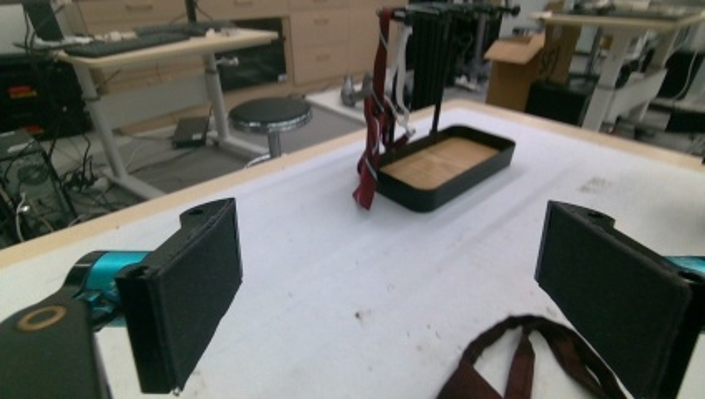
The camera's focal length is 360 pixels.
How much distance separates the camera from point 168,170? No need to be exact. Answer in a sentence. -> Point 168,170 sits 185 centimetres from the camera.
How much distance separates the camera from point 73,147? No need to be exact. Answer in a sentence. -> Point 73,147 sits 210 centimetres from the camera.
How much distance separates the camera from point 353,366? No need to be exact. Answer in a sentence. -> Point 353,366 sits 24 centimetres from the camera.
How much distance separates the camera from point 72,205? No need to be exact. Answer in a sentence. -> Point 72,205 sits 139 centimetres from the camera.
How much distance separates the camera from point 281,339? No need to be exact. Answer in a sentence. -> Point 281,339 sits 25 centimetres from the camera.
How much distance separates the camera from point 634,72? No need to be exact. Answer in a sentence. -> Point 634,72 sits 213 centimetres from the camera.
